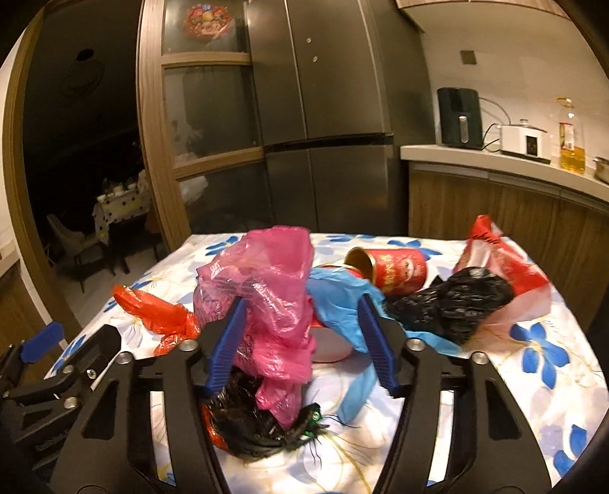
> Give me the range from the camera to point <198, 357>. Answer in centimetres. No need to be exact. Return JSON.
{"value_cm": 7}
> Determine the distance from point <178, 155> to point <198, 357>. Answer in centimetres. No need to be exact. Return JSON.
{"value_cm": 117}
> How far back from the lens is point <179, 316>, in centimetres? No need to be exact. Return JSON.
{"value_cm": 17}
